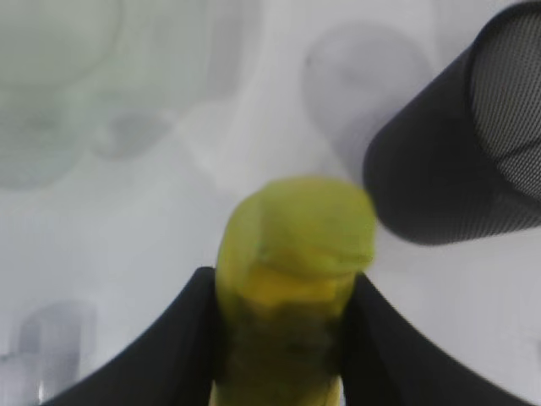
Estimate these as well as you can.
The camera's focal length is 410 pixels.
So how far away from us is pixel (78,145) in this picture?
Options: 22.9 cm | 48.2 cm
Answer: 22.9 cm
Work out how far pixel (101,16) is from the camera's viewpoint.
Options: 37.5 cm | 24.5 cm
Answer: 24.5 cm
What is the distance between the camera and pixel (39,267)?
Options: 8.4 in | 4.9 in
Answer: 8.4 in
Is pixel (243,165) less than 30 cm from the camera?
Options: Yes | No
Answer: Yes
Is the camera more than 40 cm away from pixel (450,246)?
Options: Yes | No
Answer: No
